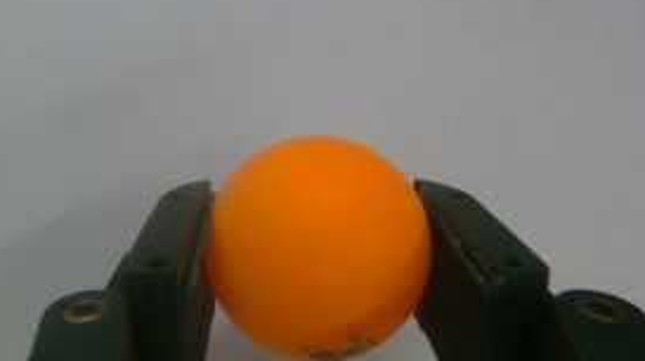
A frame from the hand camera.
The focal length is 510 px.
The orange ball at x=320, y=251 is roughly 0.036 metres across.
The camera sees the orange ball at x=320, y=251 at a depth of 0.074 metres.
